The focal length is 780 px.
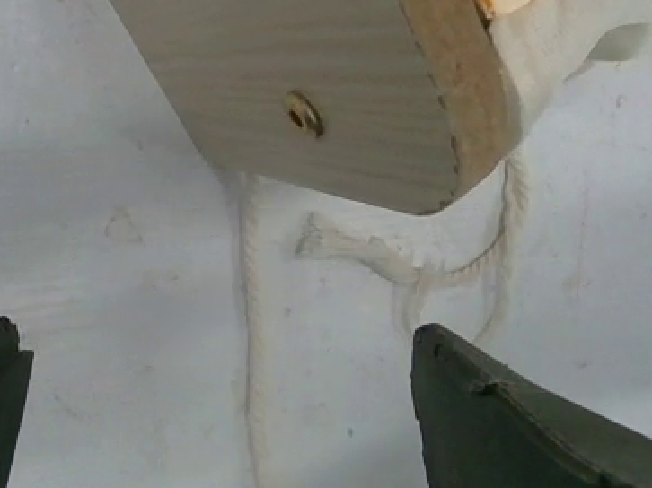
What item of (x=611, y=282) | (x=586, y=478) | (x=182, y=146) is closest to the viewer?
(x=586, y=478)

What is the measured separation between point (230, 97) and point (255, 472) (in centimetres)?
15.8

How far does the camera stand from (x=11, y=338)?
0.13m

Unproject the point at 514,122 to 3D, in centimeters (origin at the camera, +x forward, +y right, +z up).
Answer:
(14.2, 3.3, 2.1)

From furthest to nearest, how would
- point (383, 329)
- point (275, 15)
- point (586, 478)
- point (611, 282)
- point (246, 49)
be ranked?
point (611, 282) → point (383, 329) → point (246, 49) → point (275, 15) → point (586, 478)

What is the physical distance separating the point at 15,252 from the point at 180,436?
0.301 feet

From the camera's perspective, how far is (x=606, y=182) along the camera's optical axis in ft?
1.18

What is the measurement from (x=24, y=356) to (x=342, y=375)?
18.1 cm

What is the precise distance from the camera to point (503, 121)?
135 millimetres

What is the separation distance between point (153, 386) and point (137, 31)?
122 millimetres

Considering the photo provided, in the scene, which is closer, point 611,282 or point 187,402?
point 187,402

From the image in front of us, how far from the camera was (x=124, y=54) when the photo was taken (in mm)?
245

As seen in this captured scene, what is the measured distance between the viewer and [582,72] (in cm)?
33.9

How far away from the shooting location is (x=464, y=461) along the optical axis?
0.12m

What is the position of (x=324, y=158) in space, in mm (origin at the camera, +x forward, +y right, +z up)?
(180, -1, 20)

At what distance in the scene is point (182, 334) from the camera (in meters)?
0.27

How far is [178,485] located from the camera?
0.28 metres

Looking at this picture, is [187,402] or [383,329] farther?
[383,329]

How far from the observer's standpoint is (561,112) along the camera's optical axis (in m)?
0.34

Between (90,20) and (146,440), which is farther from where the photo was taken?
(146,440)

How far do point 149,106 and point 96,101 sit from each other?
0.71 inches

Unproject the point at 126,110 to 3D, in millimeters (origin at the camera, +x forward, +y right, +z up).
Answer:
(249, -65, 44)

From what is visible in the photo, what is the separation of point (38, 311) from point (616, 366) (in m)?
0.27
